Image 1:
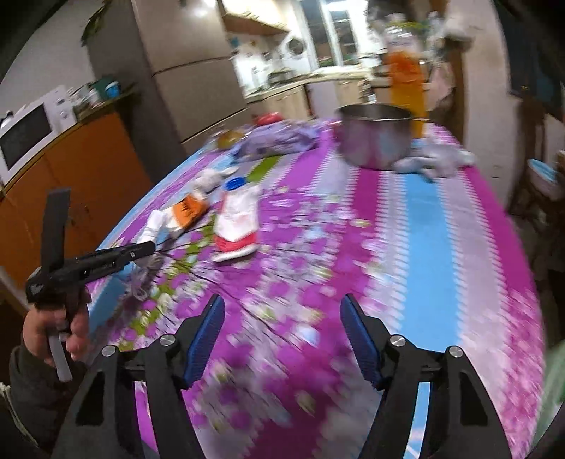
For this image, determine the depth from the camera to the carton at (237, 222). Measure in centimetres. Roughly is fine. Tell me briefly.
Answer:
Somewhere near 26 centimetres.
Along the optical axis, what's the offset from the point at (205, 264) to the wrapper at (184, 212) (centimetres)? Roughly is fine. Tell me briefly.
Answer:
8 centimetres more distance.
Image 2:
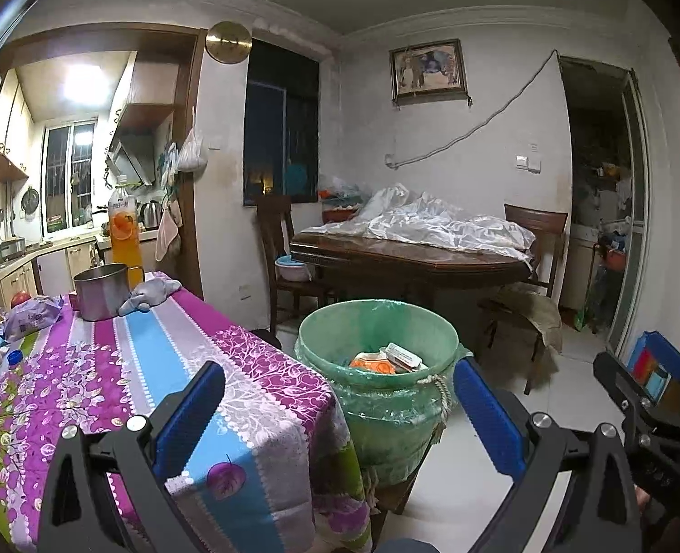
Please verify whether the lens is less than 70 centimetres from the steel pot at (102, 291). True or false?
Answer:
True
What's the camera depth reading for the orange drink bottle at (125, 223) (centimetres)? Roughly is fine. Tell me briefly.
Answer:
53 centimetres or so.
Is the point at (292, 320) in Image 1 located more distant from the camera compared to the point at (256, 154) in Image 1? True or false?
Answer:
False
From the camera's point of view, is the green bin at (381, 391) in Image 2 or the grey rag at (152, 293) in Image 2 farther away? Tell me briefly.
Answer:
The grey rag is further.
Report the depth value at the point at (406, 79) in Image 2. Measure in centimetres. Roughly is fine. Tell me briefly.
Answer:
The depth is 172 centimetres.
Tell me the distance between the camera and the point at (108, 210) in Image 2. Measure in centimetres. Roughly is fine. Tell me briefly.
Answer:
51 centimetres, roughly.
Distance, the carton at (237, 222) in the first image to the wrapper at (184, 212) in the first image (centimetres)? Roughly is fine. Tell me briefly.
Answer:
I get 13 centimetres.
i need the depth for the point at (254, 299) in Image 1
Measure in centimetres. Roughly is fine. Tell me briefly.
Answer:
20 centimetres or so.
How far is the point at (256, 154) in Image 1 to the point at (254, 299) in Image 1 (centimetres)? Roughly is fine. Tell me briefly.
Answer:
Roughly 34 centimetres.
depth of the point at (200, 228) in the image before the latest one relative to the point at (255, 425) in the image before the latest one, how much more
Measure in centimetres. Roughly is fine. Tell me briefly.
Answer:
It's 20 centimetres farther away.
